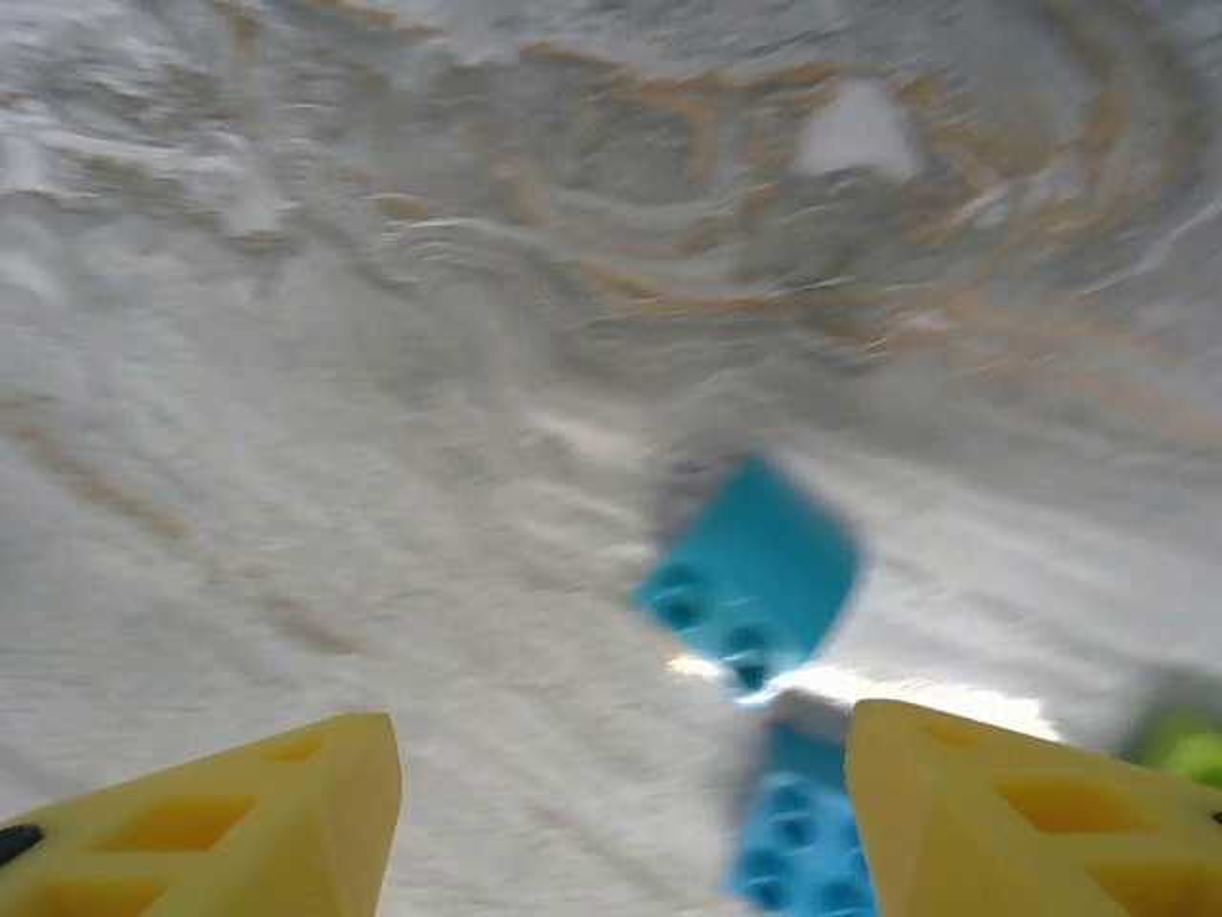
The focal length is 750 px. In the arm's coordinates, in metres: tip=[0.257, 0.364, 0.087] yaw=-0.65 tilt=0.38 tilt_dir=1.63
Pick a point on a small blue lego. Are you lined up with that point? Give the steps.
Small blue lego: at (755, 570)
Where the gripper would land: (683, 614)
Offset right in the picture ≈ 0.013 m
Offset up in the picture ≈ 0.008 m
Picture right, in the arm's axes = (cos(yaw), sin(yaw)) = (cos(-0.65), sin(-0.65)) = (0.796, -0.605)
Picture up, in the arm's axes = (-sin(yaw), cos(yaw)) = (0.605, 0.796)
Move = offset right · picture right + offset up · picture up = 0.013 · (0.796, -0.605) + 0.008 · (0.605, 0.796) = (0.015, -0.001) m
New position = tip + move = (0.257, 0.364) + (0.015, -0.001) = (0.272, 0.363) m
Distance to move = √(0.015² + (-0.001)²) = 0.015 m
Lined up (within 0.02 m)? 0.015 < 0.02, so yes
